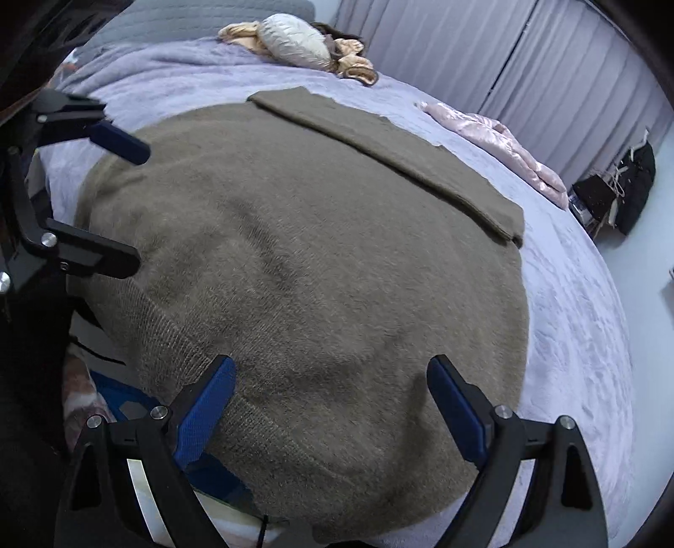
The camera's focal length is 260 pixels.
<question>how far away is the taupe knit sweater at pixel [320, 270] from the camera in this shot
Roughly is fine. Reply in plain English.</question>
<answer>The camera sees the taupe knit sweater at pixel [320, 270] at a depth of 0.14 metres.</answer>
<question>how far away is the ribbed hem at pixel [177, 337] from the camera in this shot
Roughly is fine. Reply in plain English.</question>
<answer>The camera sees the ribbed hem at pixel [177, 337] at a depth of 0.10 metres.</answer>
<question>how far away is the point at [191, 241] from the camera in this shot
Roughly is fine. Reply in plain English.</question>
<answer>The camera sees the point at [191, 241] at a depth of 0.13 metres.</answer>
